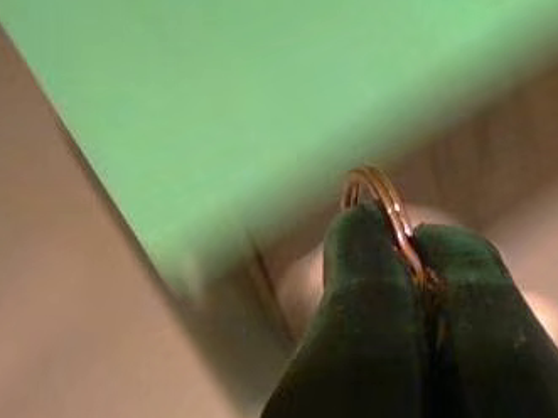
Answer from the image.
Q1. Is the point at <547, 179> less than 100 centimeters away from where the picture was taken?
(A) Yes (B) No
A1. A

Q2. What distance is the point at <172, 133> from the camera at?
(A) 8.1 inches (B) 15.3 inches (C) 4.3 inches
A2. B

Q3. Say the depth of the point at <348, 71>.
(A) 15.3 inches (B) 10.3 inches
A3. A

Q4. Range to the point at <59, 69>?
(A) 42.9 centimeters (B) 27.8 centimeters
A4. A

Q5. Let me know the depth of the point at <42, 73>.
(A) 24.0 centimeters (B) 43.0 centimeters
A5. B

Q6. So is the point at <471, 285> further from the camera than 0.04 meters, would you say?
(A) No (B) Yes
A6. B

